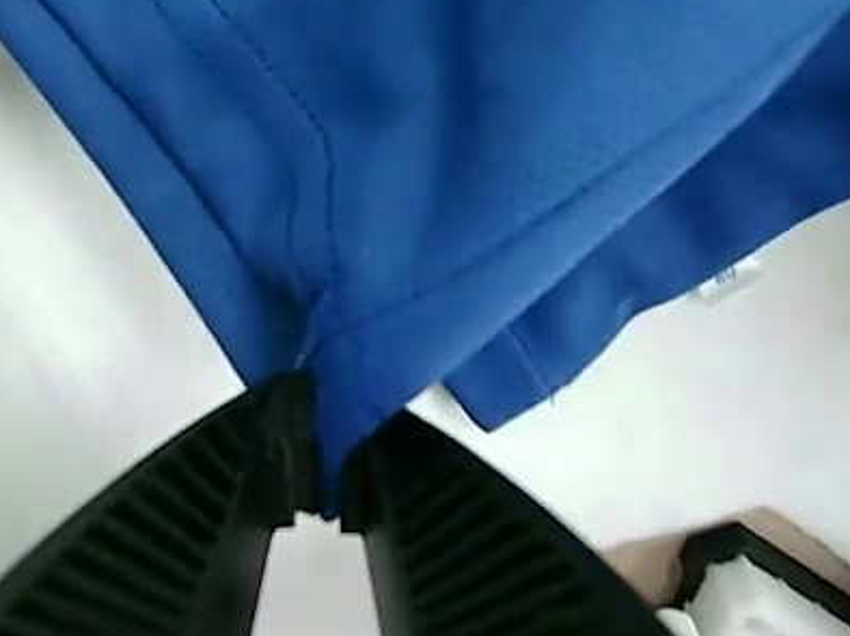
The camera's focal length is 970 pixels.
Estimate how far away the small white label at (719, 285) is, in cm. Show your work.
Real span: about 1.4 cm
Edge pixels: (698, 296), (760, 265)
Apparent span = sqrt((760 - 698)^2 + (296 - 265)^2) = 69 px
Distance = focal length * real span / apparent span = 970 * 1.4 / 69 = 19.7 cm
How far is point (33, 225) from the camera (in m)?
0.189
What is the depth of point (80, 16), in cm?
15.8
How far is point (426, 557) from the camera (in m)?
0.100
